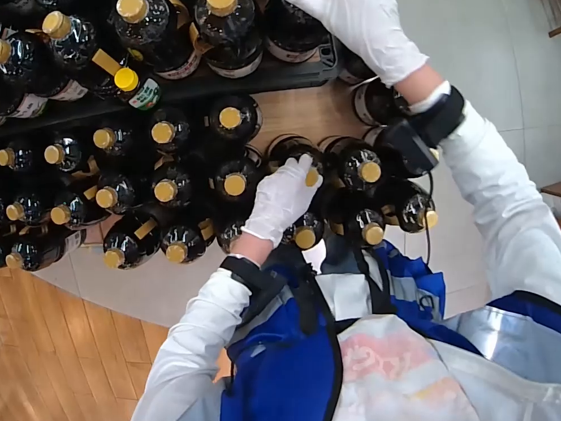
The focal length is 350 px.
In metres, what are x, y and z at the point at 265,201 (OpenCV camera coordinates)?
(-0.023, -0.014, 0.523)

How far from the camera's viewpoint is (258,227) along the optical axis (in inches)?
19.85

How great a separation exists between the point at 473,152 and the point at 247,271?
0.320 m

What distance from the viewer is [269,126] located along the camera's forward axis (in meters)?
0.820

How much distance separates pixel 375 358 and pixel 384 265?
269mm

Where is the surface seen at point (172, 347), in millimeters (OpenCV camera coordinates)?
(-124, 169, 384)

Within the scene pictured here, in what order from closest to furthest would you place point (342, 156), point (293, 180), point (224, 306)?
point (224, 306)
point (293, 180)
point (342, 156)

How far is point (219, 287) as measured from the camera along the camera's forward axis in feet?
1.481

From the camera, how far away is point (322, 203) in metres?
0.761

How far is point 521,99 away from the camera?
5.426 feet

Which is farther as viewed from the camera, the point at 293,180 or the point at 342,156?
the point at 342,156

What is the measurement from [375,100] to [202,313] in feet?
1.729

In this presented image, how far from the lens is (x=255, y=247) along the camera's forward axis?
0.491 meters

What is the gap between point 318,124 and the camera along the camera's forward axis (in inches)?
32.22

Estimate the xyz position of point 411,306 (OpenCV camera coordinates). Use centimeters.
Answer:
(18.9, 13.9, 46.0)

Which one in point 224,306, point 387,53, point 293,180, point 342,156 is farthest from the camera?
point 342,156

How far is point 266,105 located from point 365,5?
1.727ft

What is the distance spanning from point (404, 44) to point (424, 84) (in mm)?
47

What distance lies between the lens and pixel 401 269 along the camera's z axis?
519 mm

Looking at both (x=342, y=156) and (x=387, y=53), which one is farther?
(x=342, y=156)

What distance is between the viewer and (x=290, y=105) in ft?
2.649

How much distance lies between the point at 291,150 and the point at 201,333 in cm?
36.4
